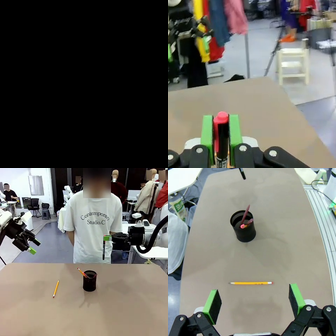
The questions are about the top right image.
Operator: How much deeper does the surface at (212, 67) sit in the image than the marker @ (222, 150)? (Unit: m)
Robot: roughly 3.15 meters
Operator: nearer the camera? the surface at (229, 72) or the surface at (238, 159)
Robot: the surface at (238, 159)
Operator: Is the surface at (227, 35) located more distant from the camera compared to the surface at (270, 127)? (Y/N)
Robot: Y
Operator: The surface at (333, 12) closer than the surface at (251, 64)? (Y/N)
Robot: N
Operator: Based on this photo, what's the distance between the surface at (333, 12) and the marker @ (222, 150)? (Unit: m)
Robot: roughly 6.54 meters
